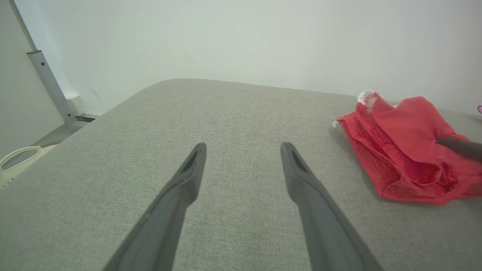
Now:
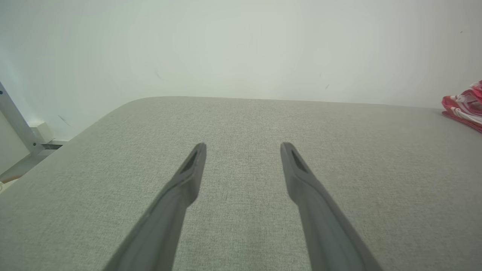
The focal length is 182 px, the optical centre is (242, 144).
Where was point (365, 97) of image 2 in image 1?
[398, 96]
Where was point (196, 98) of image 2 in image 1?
[225, 82]
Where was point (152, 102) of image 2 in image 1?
[183, 82]
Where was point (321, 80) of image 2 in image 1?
[353, 74]
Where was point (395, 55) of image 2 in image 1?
[437, 54]
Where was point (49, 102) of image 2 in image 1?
[84, 77]
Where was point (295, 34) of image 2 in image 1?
[332, 23]
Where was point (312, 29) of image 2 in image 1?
[351, 19]
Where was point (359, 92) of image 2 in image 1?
[392, 89]
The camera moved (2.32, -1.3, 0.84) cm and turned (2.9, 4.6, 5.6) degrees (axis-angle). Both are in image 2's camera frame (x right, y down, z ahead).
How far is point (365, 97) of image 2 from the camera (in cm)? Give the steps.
Match in image 1: (398, 96)
Lens distortion: too large to triangulate
Depth: about 64.1 cm
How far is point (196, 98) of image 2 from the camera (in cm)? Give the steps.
Match in image 1: (225, 82)
Lens distortion: small
Without the rotation = (225, 82) rotated by (-2.9, -4.6, -5.6) degrees = (205, 94)
Parallax in x = 205 - 196 = 9 px, too small to triangulate
Depth: about 47.5 cm
